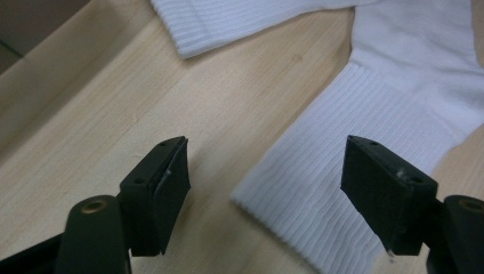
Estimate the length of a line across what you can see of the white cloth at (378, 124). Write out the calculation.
Physical size ≈ 7.6 cm
Opposite edges: (325, 89), (436, 163)
Size in pixels = √((436 - 325)² + (163 - 89)²) = 133 px
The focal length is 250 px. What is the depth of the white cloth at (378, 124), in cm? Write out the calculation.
Depth = focal length · physical size / size in pixels = 250 · 7.6 / 133 = 14.3 cm
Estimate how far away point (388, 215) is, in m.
0.072
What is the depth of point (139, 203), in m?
0.064
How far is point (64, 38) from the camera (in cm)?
12.5
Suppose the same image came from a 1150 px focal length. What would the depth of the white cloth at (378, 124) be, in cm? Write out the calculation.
Depth = focal length · physical size / size in pixels = 1150 · 7.6 / 133 = 65.7 cm
